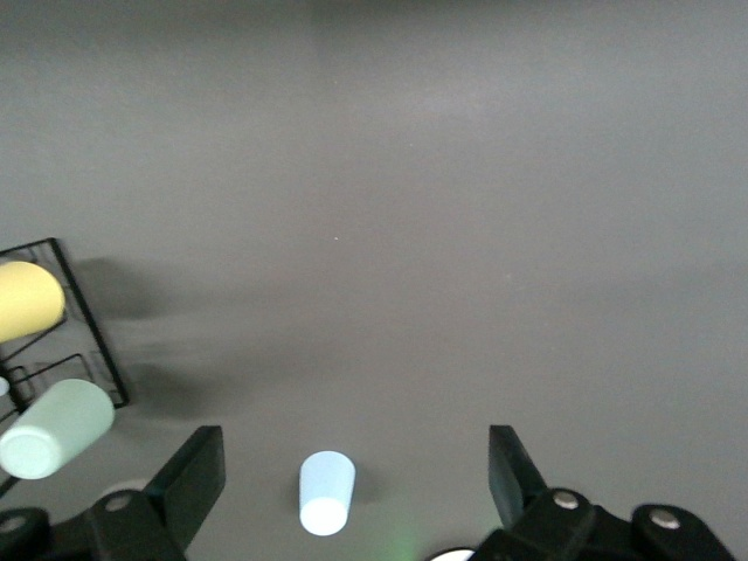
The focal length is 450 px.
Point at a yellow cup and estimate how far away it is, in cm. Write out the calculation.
Location: (32, 297)
Edge pixels: (32, 264), (32, 332)
Apparent size = 332 − 264 = 68 px
Real size ≈ 6.9 cm
Distance = focal length × real size ÷ apparent size = 450 × 6.9 ÷ 68 = 45.7 cm
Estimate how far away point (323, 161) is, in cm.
51.8
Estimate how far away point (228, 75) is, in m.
0.49
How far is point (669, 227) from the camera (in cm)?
56.4
